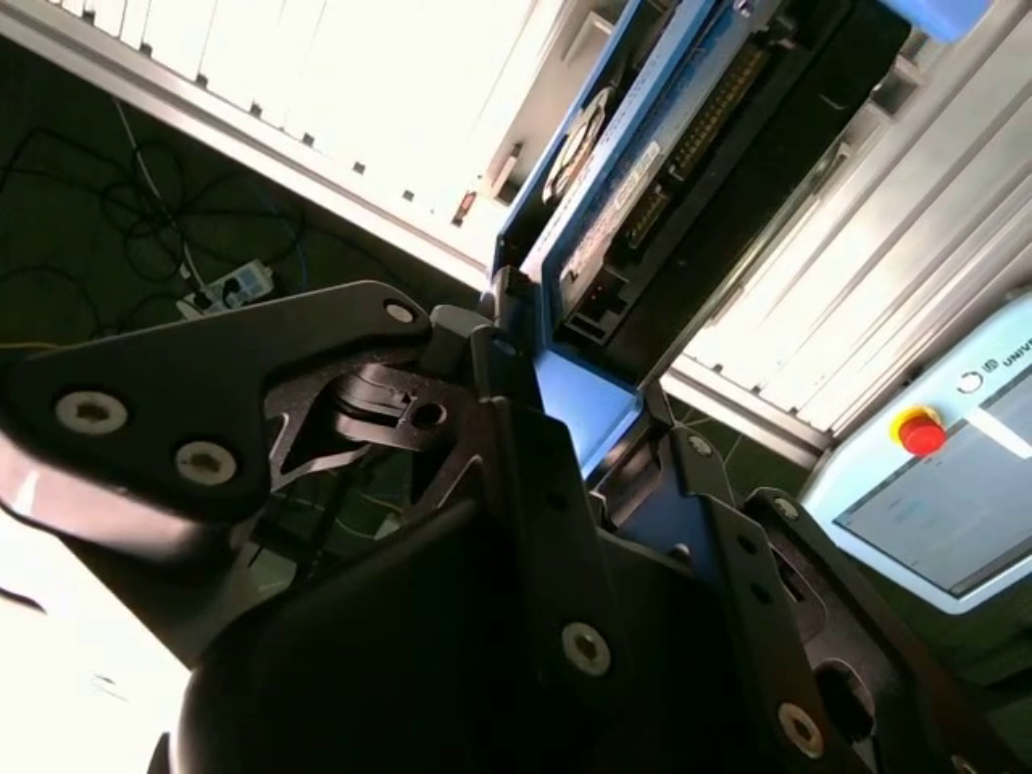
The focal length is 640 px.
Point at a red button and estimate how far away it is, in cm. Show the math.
Location: (918, 434)
Edge pixels: (902, 447), (935, 414)
Size in the image = sqrt((935 - 902)^2 + (447 - 414)^2) = 47 px
Physical size: about 3.6 cm
Depth = focal length * physical size / size in the image = 640 * 3.6 / 47 = 49.0 cm
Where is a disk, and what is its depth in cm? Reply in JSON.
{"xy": [621, 178], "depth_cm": 13.8}
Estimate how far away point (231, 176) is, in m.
1.307
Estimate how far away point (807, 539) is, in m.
0.113
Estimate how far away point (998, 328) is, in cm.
44.6
